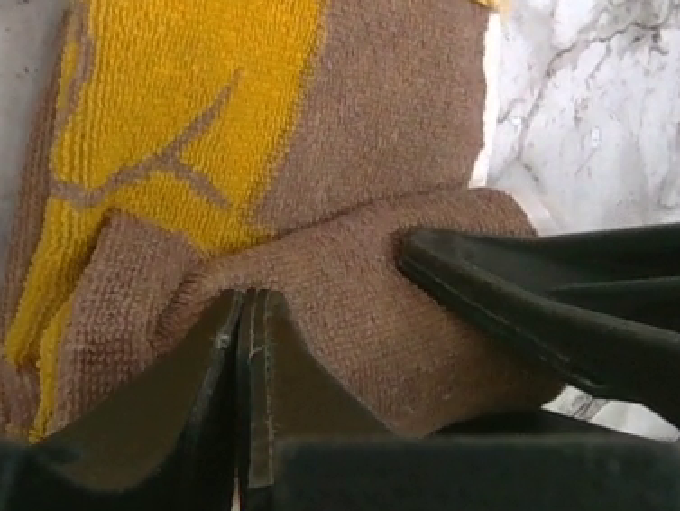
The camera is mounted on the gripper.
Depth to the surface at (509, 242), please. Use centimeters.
17.7
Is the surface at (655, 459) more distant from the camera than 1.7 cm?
Yes.
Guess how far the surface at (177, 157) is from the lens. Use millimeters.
151
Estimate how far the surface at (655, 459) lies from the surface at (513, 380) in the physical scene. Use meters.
0.146
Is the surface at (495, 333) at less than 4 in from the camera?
No.
